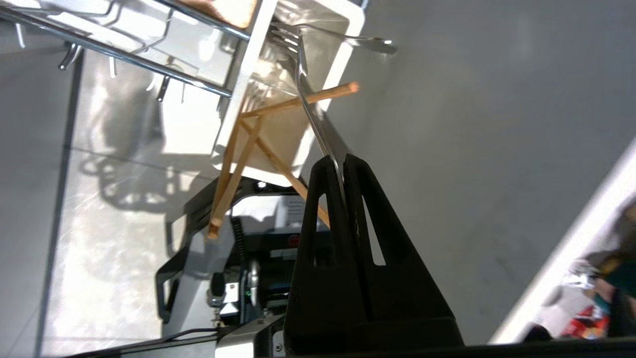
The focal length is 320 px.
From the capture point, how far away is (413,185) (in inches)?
8.86

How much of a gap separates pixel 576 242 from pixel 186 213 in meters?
0.90

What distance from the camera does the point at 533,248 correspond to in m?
0.14

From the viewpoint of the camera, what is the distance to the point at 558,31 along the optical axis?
15.0 cm

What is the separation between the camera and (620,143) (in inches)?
4.77

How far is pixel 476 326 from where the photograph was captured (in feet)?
0.53

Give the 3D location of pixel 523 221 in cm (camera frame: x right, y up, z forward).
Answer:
(9.9, -1.8, 15.0)

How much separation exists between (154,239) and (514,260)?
0.94m

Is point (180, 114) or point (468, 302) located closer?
point (468, 302)

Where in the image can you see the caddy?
(343,35)

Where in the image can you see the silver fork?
(304, 92)

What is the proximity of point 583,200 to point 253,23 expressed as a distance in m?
0.22

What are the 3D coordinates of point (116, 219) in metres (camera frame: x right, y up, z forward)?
(-0.527, -0.093, 0.850)

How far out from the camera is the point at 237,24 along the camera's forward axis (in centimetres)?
23.7

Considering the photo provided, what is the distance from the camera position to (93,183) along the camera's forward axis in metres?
0.80

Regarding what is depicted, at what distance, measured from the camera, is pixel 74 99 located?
0.70 metres

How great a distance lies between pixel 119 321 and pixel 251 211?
25.86 inches

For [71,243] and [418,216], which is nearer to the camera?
[418,216]

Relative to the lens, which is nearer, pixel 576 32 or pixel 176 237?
pixel 576 32
